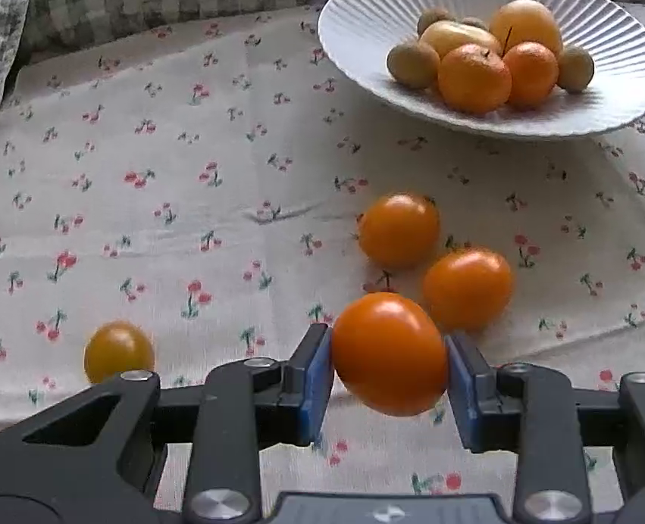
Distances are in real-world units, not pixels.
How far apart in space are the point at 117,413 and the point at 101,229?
21.1 cm

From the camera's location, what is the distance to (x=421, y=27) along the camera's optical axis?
1.082ft

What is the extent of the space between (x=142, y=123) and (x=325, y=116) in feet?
0.37

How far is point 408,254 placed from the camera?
9.46 inches

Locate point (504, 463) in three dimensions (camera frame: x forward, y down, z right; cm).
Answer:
(19.2, 7.5, 6.5)

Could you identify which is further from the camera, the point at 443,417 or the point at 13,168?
the point at 13,168

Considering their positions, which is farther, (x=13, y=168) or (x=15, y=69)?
(x=15, y=69)

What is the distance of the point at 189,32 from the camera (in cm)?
39.0

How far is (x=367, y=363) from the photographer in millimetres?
141

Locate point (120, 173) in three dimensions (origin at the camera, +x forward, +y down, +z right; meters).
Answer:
(0.301, -0.047, -0.114)

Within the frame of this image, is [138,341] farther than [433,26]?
No

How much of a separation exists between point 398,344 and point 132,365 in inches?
4.56

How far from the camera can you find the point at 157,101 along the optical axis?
1.115ft

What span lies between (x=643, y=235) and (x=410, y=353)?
182 mm

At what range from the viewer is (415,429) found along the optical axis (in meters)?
0.20

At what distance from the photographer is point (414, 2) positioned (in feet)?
1.17

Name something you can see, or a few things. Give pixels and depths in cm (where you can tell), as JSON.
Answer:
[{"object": "plate", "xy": [511, 120]}, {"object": "orange tomato", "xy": [390, 354], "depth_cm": 13.9}]

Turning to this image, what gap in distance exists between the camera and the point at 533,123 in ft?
0.87
